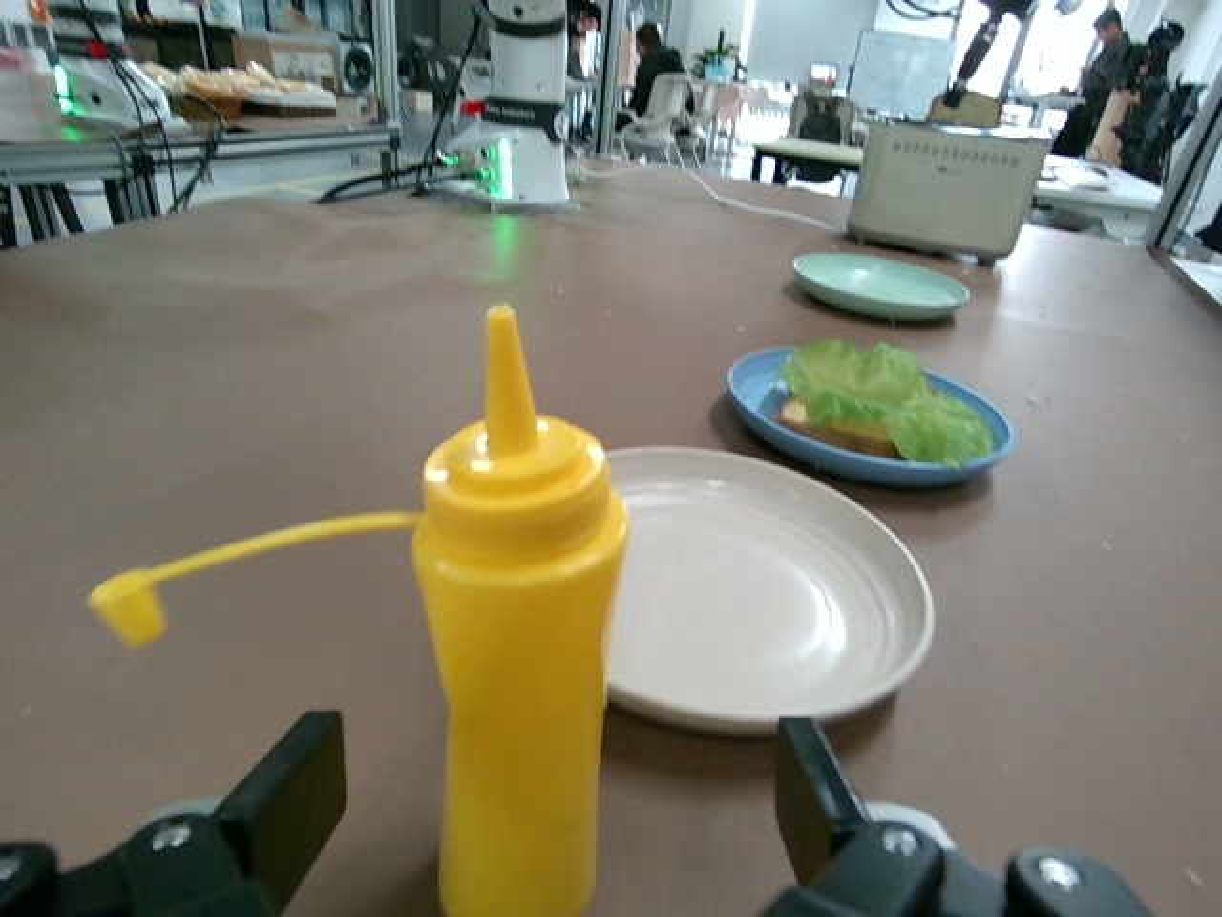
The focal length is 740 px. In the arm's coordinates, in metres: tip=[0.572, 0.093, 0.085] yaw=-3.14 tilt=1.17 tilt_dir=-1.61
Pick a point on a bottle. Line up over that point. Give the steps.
Bottle: at (520, 629)
Where the gripper would land: (567, 730)
Error right in the image ≈ -0.010 m
Error up in the image ≈ -0.005 m (measured in the arm's xy plane; from this camera angle, the point appears above the landing spot)
Image right, in the arm's axes = (cos(yaw), sin(yaw)) = (cos(-3.14), sin(-3.14)) = (-1.000, -0.002)
Image up, in the arm's axes = (-sin(yaw), cos(yaw)) = (0.002, -1.000)
Move = error right · image right + error up · image up = -0.010 · (-1.000, -0.002) + (-0.005) · (0.002, -1.000) = (0.010, 0.005) m
Goal = tip + move = (0.572, 0.093) + (0.010, 0.005) = (0.582, 0.098) m
Length of the move = √(0.010² + 0.005²) = 0.011 m
Lined up to begin with (within 0.02 m)? 0.011 < 0.02, so yes
